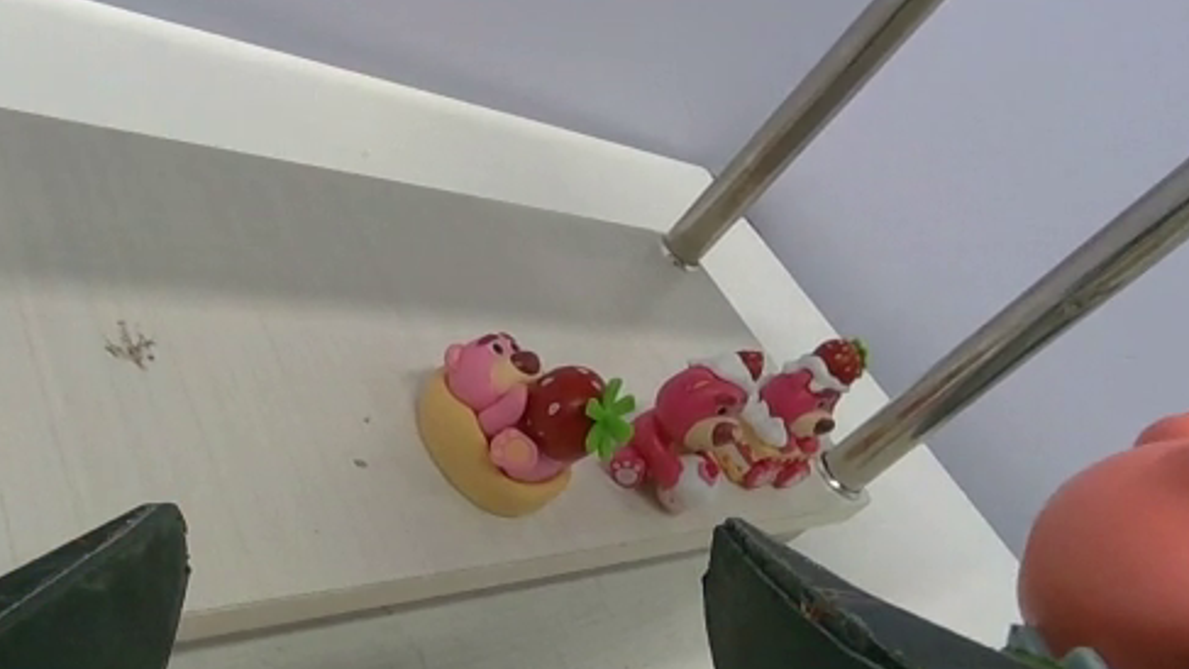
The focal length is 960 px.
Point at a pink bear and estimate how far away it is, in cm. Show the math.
Pixel: (491, 374)
Edges: (461, 402), (525, 352)
Apparent size = √((525 - 461)² + (402 - 352)²) = 81 px
Real size ≈ 2.8 cm
Distance = focal length × real size / apparent size = 960 × 2.8 / 81 = 33.2 cm
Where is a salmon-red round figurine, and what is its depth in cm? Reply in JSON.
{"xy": [1143, 548], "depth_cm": 9.5}
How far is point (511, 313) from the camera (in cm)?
42.2
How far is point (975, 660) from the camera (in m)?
0.089
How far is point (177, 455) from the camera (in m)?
0.274
